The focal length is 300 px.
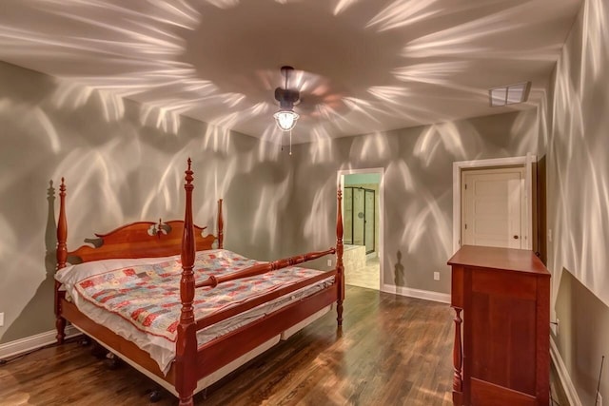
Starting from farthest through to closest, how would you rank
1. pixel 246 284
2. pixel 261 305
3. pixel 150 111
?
pixel 150 111 > pixel 246 284 > pixel 261 305

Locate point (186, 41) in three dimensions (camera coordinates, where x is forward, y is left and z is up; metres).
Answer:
(2.31, 0.90, 1.24)

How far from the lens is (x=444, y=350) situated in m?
2.87

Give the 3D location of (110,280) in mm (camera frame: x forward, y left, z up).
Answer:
(2852, 1839, -732)

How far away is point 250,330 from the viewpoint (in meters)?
2.26

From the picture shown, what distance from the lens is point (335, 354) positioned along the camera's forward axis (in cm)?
279

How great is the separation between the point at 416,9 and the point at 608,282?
73.0 inches

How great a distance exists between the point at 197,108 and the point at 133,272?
2.11 metres

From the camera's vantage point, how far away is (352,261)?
6461 mm

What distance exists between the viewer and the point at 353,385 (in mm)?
2307

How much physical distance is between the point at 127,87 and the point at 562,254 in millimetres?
4367

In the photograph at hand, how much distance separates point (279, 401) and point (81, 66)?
3.30 meters

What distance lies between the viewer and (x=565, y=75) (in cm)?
229

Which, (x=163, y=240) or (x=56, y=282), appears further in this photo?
(x=163, y=240)

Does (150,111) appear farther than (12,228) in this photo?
Yes

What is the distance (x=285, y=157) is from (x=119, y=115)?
2.98m

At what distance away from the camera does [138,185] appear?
12.0 ft

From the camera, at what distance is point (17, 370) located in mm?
2482

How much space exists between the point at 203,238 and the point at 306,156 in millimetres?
2459

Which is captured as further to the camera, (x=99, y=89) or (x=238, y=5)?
(x=99, y=89)

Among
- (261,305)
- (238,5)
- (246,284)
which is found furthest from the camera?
(246,284)

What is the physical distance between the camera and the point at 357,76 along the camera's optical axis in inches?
113

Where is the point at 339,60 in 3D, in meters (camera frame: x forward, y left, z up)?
(2.57, -0.30, 1.22)
